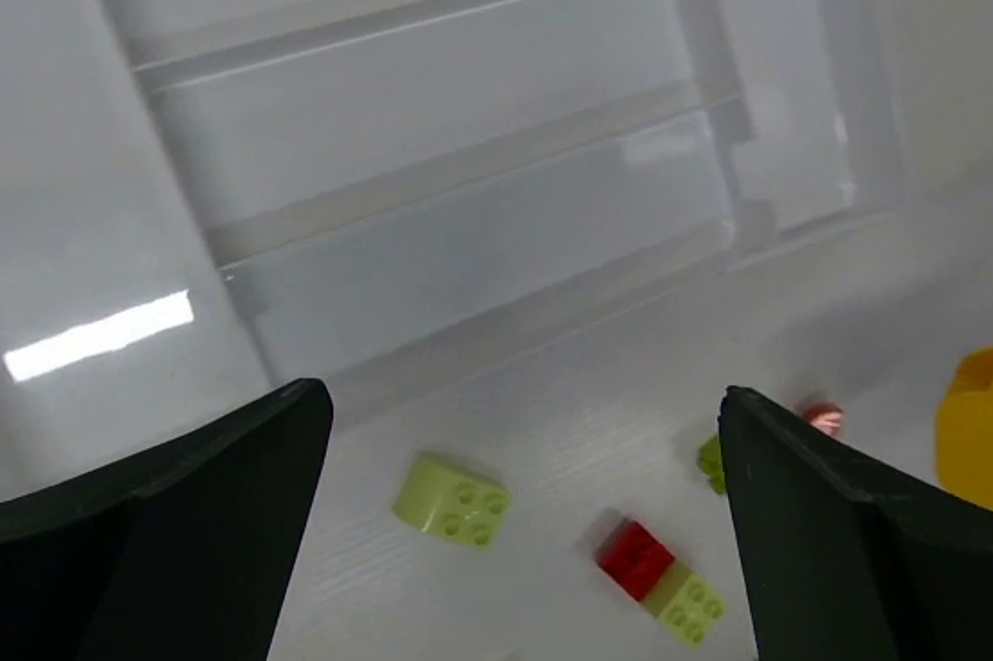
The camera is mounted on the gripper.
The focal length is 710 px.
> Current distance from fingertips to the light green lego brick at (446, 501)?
0.201 meters.
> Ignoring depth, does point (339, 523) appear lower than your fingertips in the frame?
Yes.
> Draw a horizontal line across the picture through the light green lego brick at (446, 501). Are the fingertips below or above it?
Above.
